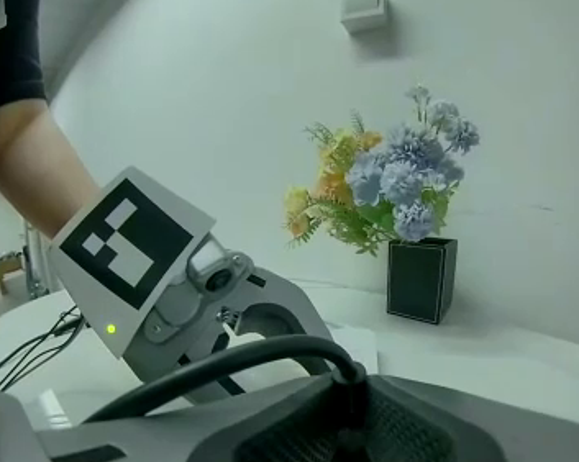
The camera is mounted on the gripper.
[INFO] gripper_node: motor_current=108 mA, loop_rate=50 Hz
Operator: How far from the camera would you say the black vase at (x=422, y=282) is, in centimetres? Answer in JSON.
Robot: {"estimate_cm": 31.4}
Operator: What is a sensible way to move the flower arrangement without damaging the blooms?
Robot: Grip the container, not the flowers
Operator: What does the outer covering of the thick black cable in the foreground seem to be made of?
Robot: Rubber or flexible plastic
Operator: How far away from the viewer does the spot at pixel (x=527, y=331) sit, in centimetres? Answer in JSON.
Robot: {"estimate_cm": 23.4}
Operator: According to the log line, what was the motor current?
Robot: 108 mA
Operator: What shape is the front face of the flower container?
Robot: The front face of the container is rectangular.
